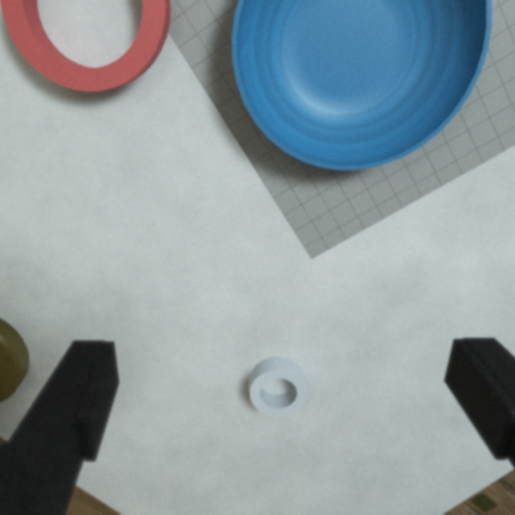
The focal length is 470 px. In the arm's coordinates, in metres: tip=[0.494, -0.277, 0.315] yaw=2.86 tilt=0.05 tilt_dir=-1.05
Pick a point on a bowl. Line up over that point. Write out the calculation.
Bowl: pixel (357, 73)
Going straight down, the gripper lands at: (251, 135)
Offset right in the picture ~ 0.071 m
Offset up in the picture ~ 0.041 m
Picture right, in the arm's axes = (cos(yaw), sin(yaw)) = (cos(2.86), sin(2.86)) = (-0.961, 0.278)
Picture up, in the arm's axes = (-sin(yaw), cos(yaw)) = (-0.278, -0.961)
Move = offset right * picture right + offset up * picture up = 0.071 * (-0.961, 0.278) + 0.041 * (-0.278, -0.961) = (-0.080, -0.020) m
New position = tip + move = (0.494, -0.277) + (-0.080, -0.020) = (0.414, -0.297) m
Length of the move = sqrt((-0.080)**2 + (-0.020)**2) = 0.082 m
Lined up before moving (within 0.02 m)? 0.082 >= 0.02, so no
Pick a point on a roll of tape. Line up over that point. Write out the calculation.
Roll of tape: pixel (64, 68)
Going straight down, the gripper lands at: (251, 135)
Offset right in the picture ~ -0.124 m
Offset up in the picture ~ 0.046 m
Picture right, in the arm's axes = (cos(yaw), sin(yaw)) = (cos(2.86), sin(2.86)) = (-0.961, 0.278)
Picture up, in the arm's axes = (-sin(yaw), cos(yaw)) = (-0.278, -0.961)
Move = offset right * picture right + offset up * picture up = -0.124 * (-0.961, 0.278) + 0.046 * (-0.278, -0.961) = (0.106, -0.079) m
New position = tip + move = (0.494, -0.277) + (0.106, -0.079) = (0.600, -0.356) m
Length of the move = sqrt(0.106**2 + (-0.079)**2) = 0.132 m
Lined up before moving (within 0.02 m)? 0.132 >= 0.02, so no
